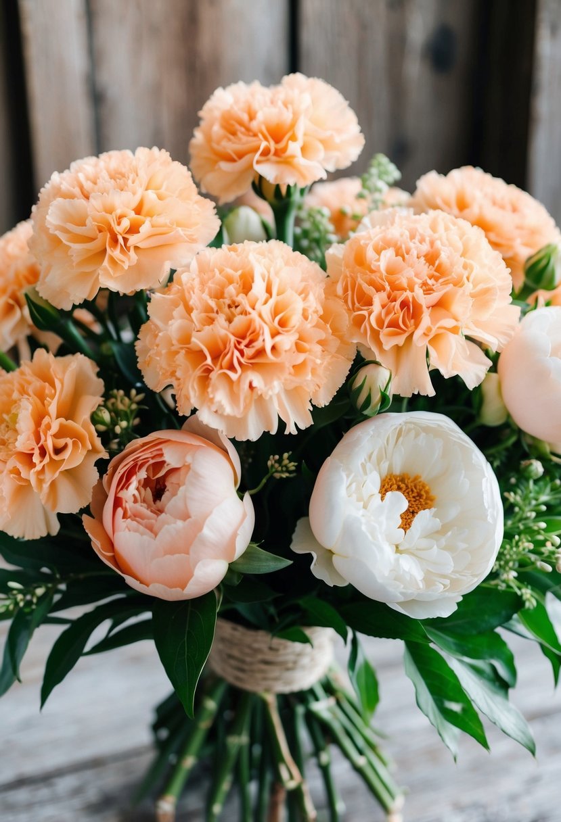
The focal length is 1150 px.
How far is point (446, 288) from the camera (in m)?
0.393
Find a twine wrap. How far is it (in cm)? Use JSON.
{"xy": [270, 658], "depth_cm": 50.4}
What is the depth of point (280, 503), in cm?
44.3
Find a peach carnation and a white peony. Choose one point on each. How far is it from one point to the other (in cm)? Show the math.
Peach carnation: pixel (247, 339), depth ≈ 38.5 cm
White peony: pixel (405, 514), depth ≈ 41.8 cm
Gap in the image plane ≈ 8.4 cm
Depth gap = 41.8 − 38.5 = 3.3 cm
Total distance = √(gap in the image plane² + depth gap²) = √(8.4² + 3.3²) = 9.0 cm
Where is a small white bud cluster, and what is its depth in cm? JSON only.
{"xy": [118, 416], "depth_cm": 42.7}
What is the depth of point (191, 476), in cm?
39.5
